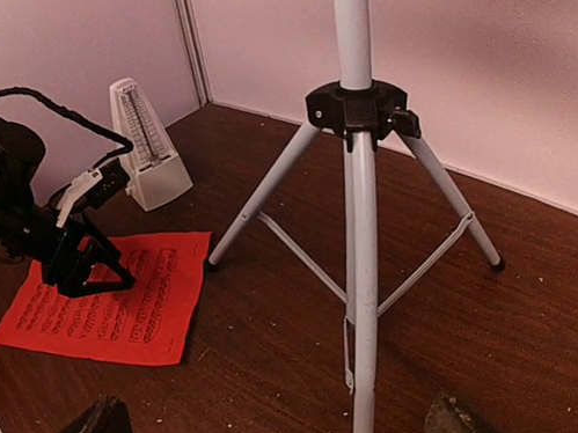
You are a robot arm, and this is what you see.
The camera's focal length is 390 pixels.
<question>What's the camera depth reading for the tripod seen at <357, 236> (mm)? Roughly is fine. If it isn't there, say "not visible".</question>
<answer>Approx. 218mm.</answer>
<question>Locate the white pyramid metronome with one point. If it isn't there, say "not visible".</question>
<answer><144, 149></answer>
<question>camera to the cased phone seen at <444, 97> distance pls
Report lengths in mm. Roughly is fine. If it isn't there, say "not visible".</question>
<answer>not visible</answer>
